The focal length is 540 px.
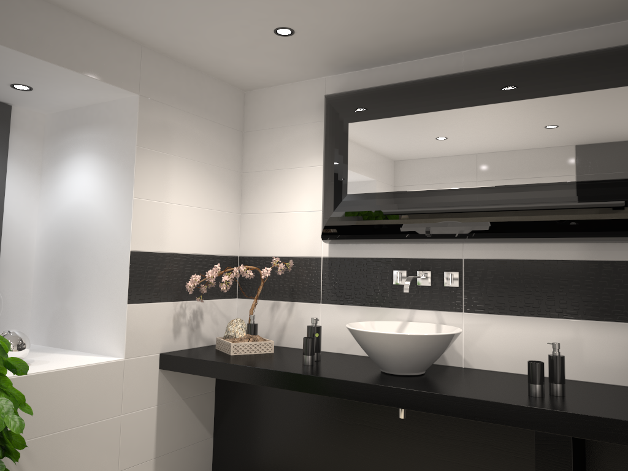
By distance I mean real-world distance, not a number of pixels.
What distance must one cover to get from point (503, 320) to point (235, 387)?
5.35ft

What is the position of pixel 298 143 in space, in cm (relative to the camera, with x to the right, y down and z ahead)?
(-10, -47, 345)

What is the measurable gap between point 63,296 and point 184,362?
84 centimetres

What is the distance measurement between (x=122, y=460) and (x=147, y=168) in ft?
4.99

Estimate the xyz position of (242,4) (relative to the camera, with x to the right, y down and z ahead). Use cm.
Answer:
(-33, -97, 249)

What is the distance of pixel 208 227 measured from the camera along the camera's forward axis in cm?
337

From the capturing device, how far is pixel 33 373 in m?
2.39

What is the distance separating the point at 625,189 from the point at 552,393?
0.90 metres

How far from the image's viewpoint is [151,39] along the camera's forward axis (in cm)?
290

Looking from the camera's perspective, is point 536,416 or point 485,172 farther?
point 485,172

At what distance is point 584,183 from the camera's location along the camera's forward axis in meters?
2.35

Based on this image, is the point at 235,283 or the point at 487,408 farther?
the point at 235,283

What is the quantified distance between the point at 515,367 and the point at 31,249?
9.21 ft

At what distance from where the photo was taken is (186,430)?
3.16 metres

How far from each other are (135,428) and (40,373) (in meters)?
0.66

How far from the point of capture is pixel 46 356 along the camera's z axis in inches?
111

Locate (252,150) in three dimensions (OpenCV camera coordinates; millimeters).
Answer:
(-413, -449, 3642)

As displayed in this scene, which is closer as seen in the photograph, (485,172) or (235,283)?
(485,172)

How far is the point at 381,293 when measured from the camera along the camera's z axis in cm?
306

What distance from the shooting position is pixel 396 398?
7.46ft

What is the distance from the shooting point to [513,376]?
2.58 metres

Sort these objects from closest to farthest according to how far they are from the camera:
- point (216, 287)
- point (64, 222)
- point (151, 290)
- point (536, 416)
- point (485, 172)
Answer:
point (536, 416) < point (485, 172) < point (151, 290) < point (64, 222) < point (216, 287)

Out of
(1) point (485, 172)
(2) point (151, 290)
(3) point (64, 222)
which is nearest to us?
(1) point (485, 172)
